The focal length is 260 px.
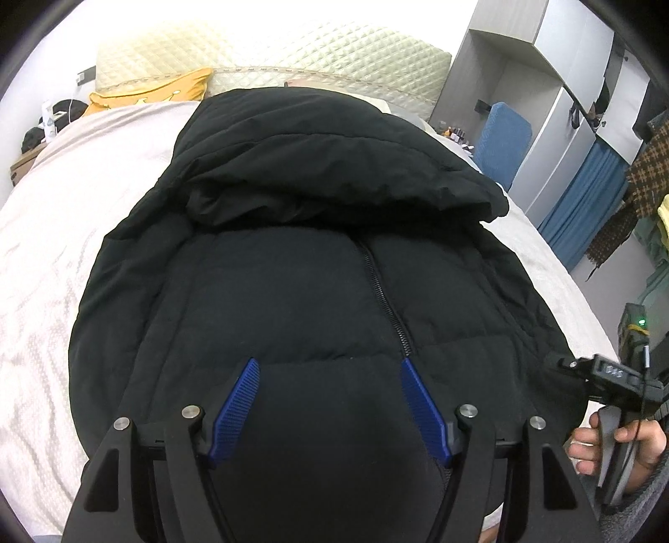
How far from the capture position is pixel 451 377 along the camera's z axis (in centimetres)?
19.4

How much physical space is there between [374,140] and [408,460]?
28.3cm

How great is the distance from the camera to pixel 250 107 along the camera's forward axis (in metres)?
0.210

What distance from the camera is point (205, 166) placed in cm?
20.2

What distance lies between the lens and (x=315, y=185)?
225 mm

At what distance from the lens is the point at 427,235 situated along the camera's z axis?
316 millimetres

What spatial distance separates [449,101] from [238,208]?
1473 millimetres

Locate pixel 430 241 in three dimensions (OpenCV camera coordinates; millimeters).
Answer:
(125, -65, 311)

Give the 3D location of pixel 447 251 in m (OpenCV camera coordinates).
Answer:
(0.149, -0.053, 0.312)

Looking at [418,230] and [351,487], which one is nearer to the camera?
[351,487]

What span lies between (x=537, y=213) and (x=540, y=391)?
176.5cm

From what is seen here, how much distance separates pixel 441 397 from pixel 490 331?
0.207 metres

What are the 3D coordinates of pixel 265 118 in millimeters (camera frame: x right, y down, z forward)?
(-66, -170, 204)

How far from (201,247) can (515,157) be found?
4.574 feet

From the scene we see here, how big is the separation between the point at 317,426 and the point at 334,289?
11.7 cm

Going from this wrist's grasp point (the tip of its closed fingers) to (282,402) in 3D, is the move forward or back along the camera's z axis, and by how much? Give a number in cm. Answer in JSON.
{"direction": "forward", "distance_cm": 2.6}

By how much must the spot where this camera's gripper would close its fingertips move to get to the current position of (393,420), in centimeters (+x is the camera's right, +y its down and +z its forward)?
(4.2, 5.5, 3.1)

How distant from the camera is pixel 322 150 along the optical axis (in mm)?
214

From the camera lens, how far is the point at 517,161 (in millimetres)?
931

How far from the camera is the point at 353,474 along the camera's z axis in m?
0.134

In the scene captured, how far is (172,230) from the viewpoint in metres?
0.229

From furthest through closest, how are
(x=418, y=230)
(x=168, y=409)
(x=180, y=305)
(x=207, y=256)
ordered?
(x=418, y=230) → (x=207, y=256) → (x=180, y=305) → (x=168, y=409)

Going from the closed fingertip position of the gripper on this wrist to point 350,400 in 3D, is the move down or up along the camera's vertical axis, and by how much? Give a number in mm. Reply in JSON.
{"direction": "down", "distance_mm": 39}

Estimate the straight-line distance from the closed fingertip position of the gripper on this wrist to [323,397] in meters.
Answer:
0.050

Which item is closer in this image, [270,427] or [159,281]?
[270,427]

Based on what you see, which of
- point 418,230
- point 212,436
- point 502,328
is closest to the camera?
point 212,436

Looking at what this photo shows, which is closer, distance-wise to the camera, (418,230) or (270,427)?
(270,427)
